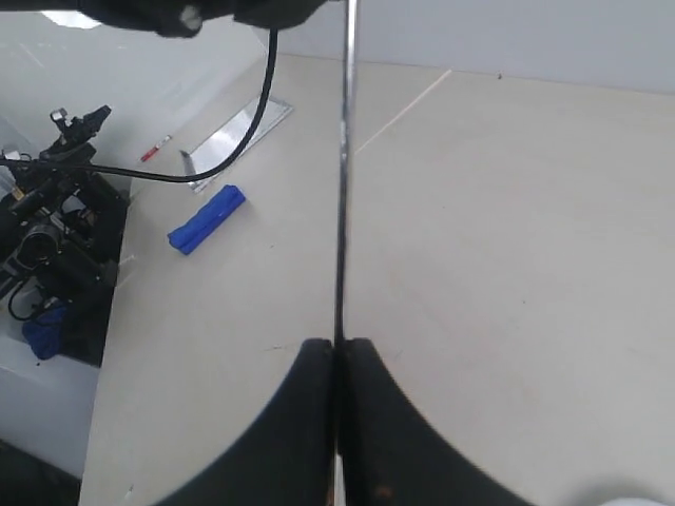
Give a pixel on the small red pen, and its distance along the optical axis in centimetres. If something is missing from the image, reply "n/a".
(156,148), 189.8 cm
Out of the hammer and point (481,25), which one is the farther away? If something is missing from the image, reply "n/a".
n/a
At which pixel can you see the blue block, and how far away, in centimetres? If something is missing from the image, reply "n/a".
(207,218), 89.3 cm
